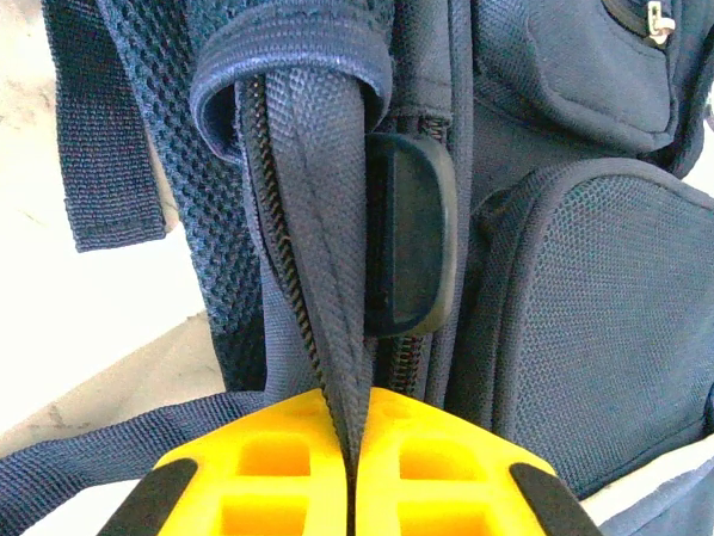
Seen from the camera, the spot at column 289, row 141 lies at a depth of 6.8 cm.
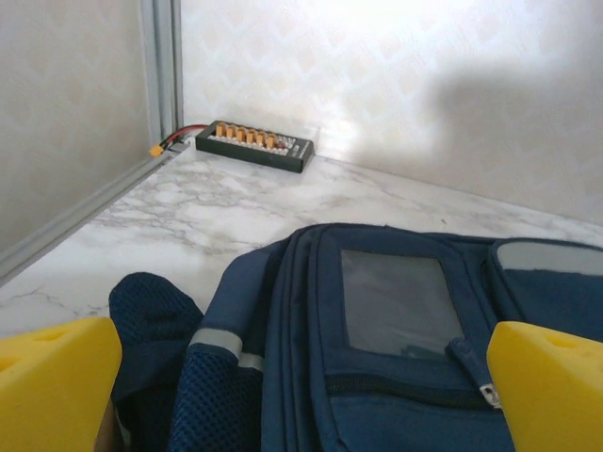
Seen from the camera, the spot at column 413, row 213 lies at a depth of 43.0 cm.
